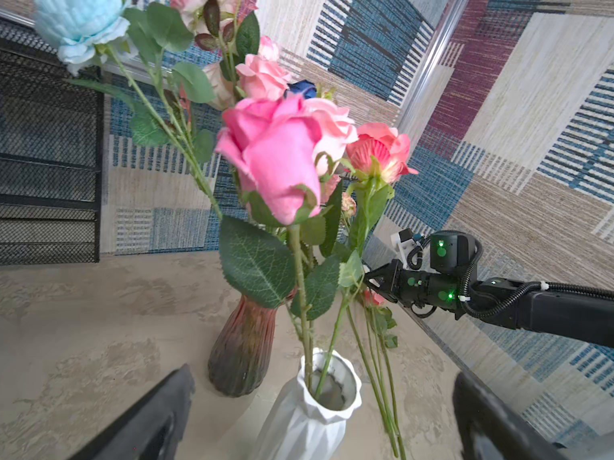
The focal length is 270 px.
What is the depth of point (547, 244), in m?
0.64
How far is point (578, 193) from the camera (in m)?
0.59
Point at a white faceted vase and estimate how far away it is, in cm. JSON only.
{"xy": [304, 430], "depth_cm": 25.9}
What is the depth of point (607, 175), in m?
0.56
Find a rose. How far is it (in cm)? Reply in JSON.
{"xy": [269, 137], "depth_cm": 11.5}
